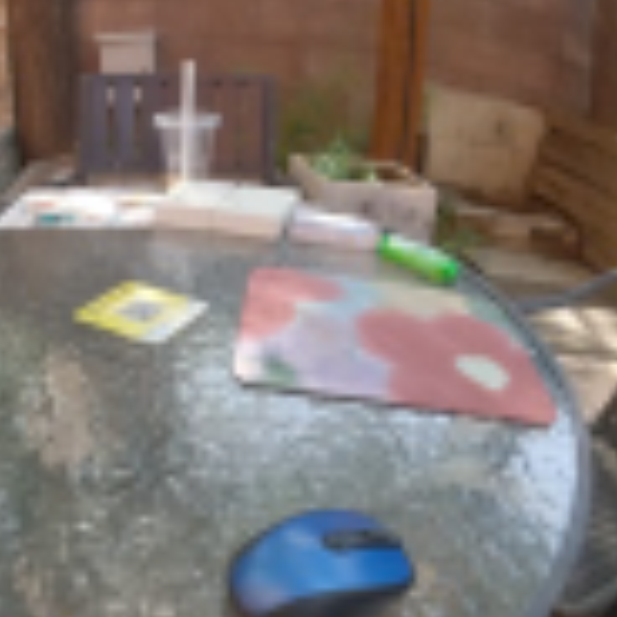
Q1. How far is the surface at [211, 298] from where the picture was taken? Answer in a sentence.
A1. Measured from the camera, the surface at [211, 298] is 517 mm away.

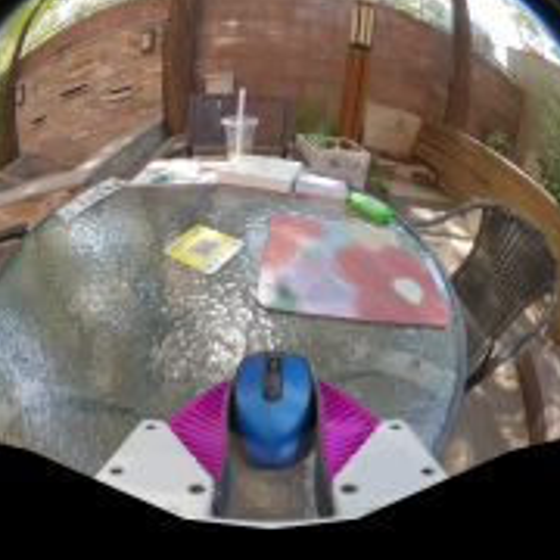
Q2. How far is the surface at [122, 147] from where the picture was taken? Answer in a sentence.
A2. Measured from the camera, the surface at [122, 147] is 1717 mm away.

